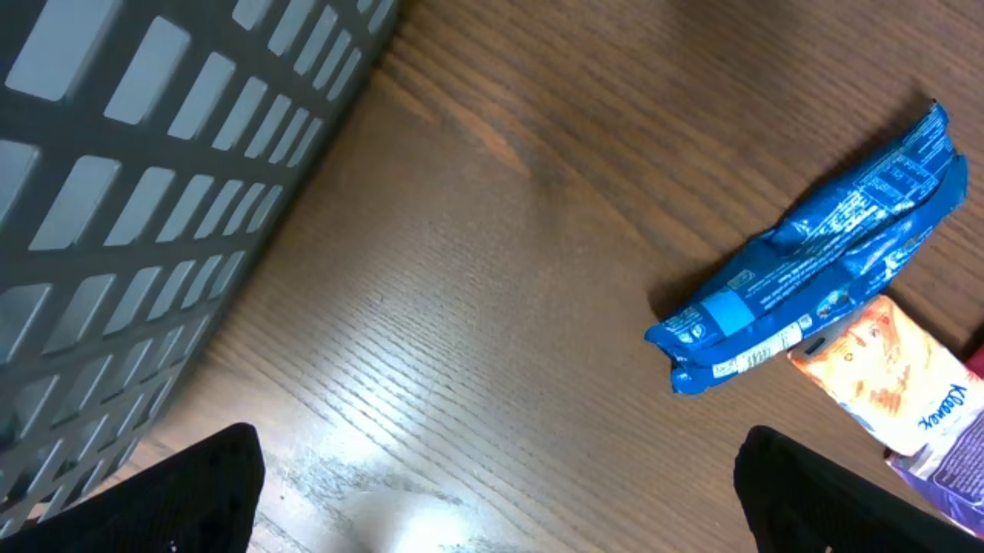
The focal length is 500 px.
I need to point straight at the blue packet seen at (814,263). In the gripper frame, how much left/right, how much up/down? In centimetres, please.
The sideways and vertical offset from the gripper's axis to the blue packet seen at (814,263) is 16.5 centimetres right and 3.4 centimetres down.
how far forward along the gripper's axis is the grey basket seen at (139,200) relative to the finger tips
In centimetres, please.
Close to 6.7 centimetres.
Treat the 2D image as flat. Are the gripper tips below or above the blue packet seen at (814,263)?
In the 2D image, the gripper tips are below the blue packet seen at (814,263).
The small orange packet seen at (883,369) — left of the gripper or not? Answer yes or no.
No
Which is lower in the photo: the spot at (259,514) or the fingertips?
The spot at (259,514) is lower in the photo.
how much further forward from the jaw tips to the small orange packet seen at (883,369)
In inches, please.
The small orange packet seen at (883,369) is 5.3 inches ahead.
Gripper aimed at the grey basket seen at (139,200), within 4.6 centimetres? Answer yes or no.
No
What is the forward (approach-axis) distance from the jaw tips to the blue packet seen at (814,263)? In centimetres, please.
Roughly 16.2 centimetres ahead of the tips.
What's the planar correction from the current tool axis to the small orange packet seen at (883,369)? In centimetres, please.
To center the small orange packet seen at (883,369) on the tool axis, the gripper moves 19.8 centimetres right and 8.0 centimetres down.
